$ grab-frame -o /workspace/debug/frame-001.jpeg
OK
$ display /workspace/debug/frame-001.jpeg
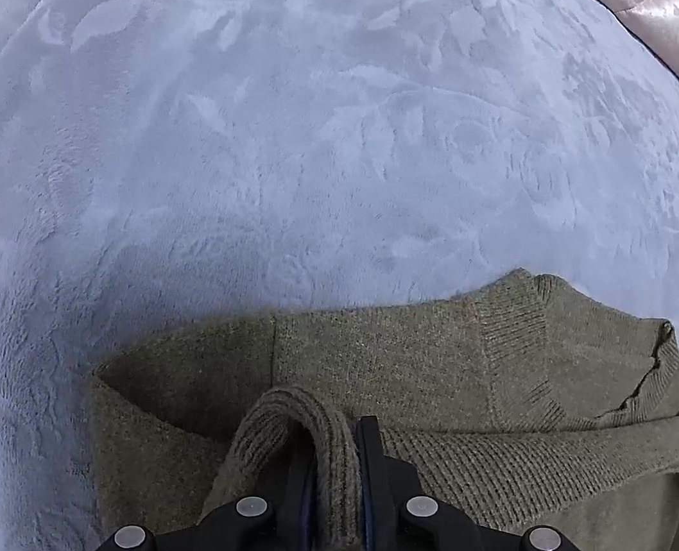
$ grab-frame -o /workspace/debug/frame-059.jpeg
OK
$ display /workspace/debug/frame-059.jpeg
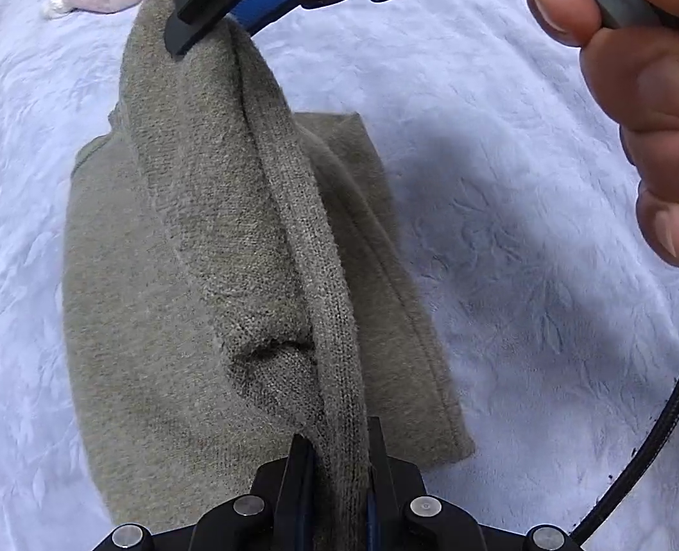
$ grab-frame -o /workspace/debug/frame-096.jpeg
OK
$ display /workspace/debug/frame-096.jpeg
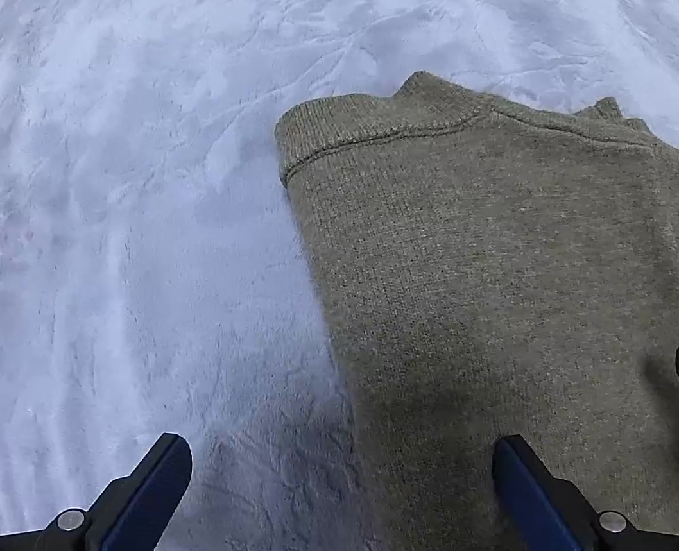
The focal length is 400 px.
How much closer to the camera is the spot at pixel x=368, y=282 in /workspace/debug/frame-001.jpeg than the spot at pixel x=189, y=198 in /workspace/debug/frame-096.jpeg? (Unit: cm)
3.5
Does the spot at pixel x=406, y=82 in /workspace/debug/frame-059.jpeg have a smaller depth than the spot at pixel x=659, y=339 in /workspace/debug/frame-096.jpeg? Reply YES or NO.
NO
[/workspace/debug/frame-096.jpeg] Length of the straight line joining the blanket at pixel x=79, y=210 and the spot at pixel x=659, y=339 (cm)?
28.3
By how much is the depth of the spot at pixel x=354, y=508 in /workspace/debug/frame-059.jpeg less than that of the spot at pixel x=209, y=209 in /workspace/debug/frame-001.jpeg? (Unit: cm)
4.0
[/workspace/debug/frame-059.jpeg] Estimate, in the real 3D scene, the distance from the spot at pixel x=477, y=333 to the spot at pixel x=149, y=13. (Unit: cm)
24.2
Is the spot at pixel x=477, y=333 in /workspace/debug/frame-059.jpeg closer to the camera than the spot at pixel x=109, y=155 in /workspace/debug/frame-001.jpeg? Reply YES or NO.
NO
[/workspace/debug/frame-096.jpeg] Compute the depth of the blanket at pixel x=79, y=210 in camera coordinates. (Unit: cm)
17.4
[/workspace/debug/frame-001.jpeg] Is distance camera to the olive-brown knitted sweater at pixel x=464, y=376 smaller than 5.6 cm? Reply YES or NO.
NO
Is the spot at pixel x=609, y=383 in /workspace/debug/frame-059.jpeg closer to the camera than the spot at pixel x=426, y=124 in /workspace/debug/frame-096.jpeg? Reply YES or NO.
NO
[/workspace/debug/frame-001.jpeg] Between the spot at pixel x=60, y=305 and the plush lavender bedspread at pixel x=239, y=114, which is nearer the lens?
spot at pixel x=60, y=305
